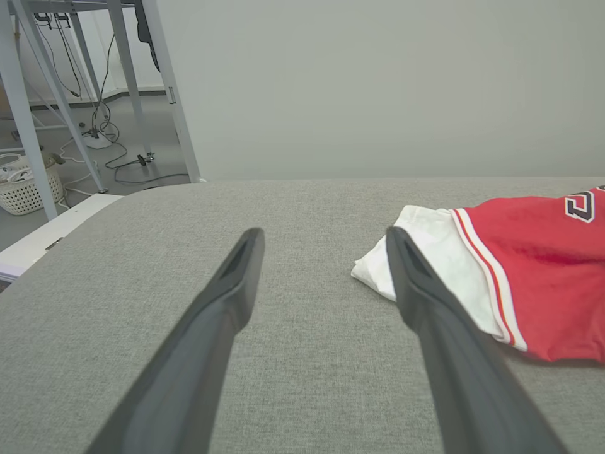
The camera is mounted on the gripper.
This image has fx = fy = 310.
estimated depth of point (183, 25):
57.1 cm
the basket at (23, 186) distance from lens:
114.7 cm
more remote of point (367, 116) and point (40, 183):
point (40, 183)
camera range to point (329, 224):
34.8 cm
farther object (point (99, 404) | point (67, 177)):
point (67, 177)
measured depth of point (292, 407):
19.5 cm
direct distance point (183, 25)–the basket at (23, 186):
103.1 cm
